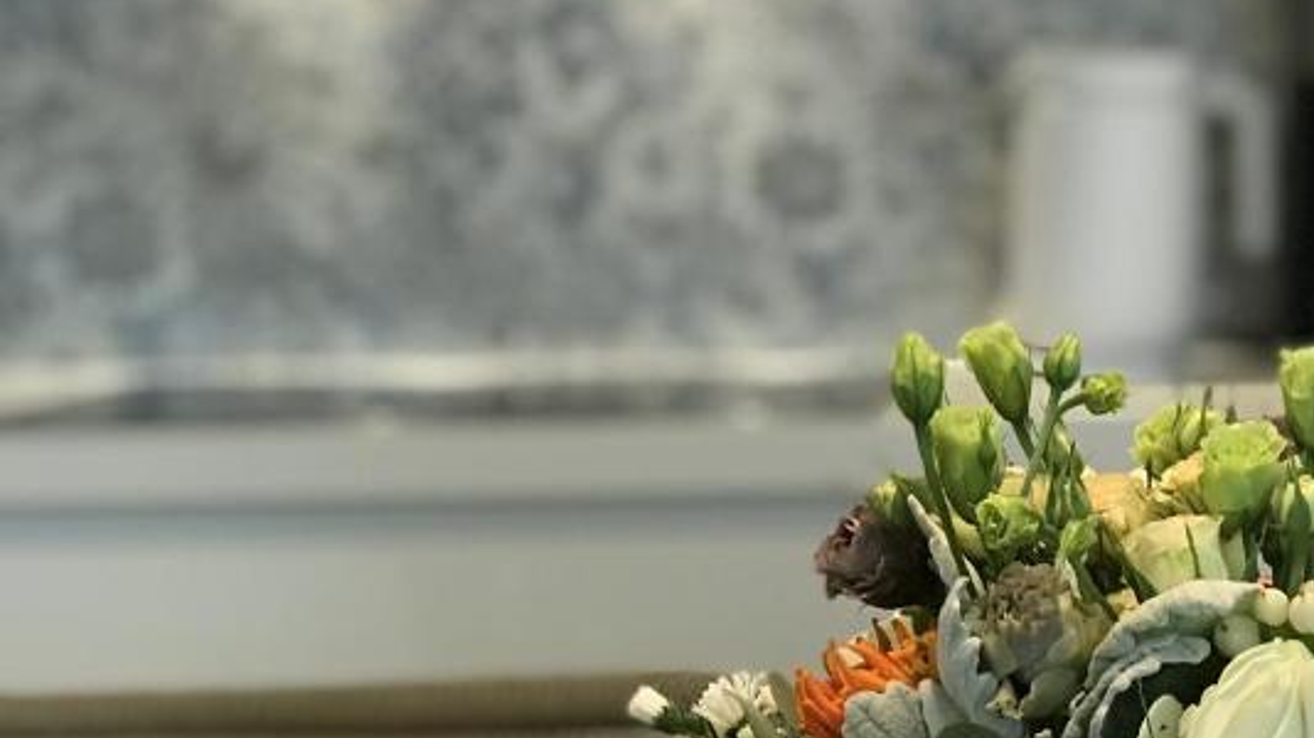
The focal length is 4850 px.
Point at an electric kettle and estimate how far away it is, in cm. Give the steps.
Pixel: (1133, 198)
Edge pixels: (1103, 353), (1160, 50)
Apparent size = √((1160 − 1103)² + (353 − 50)²) = 308 px
True size ≈ 22.4 cm
Depth = focal length × true size ÷ apparent size = 4850 × 22.4 ÷ 308 = 352.7 cm
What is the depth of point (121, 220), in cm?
359.9
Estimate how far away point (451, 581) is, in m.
3.11
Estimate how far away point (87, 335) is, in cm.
360.2
